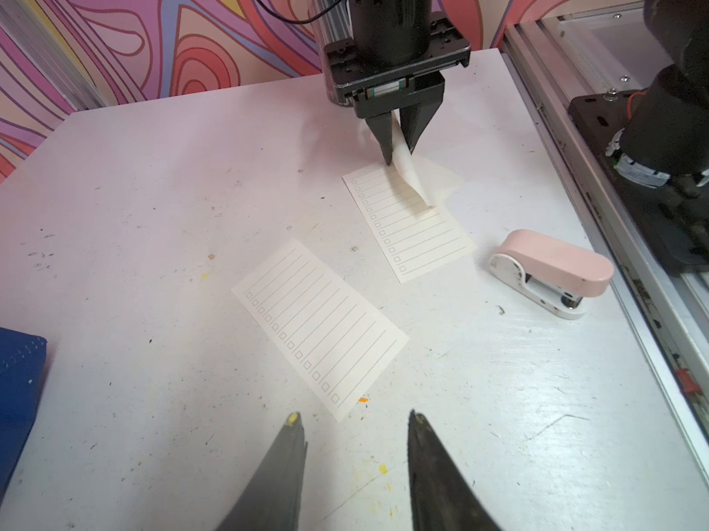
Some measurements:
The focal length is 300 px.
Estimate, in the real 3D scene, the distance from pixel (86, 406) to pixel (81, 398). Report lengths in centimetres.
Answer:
1.0 centimetres.
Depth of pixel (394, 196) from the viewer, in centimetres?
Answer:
28.5 centimetres.
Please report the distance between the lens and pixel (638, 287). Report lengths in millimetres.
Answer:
212 millimetres.
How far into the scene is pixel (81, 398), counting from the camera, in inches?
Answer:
8.8 inches.
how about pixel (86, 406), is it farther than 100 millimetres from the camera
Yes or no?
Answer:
Yes.
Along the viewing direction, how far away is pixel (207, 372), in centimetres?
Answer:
21.9 centimetres.
